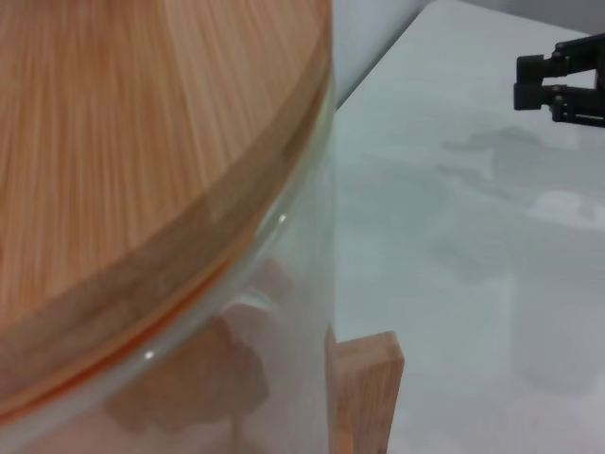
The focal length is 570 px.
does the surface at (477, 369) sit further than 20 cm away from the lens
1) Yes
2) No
1

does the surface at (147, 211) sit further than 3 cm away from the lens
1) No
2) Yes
2

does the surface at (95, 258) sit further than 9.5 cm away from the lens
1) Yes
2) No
2

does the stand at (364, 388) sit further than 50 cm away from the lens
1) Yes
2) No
2

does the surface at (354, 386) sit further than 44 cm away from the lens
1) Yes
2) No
2

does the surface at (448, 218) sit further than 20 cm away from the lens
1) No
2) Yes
2

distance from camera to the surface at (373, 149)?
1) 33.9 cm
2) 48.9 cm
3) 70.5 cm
2

